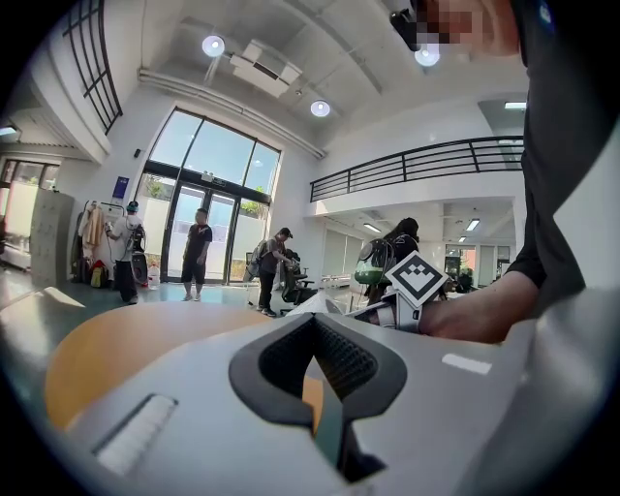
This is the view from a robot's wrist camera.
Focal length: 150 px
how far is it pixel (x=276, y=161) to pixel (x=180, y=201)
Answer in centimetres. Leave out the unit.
311.8
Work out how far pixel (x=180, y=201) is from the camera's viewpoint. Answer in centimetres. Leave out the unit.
273.1
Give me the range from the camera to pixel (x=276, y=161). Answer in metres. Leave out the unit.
4.409
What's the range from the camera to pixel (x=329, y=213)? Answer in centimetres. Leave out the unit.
408.6
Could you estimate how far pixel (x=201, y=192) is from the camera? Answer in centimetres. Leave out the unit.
304.1
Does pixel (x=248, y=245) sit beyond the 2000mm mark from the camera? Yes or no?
Yes
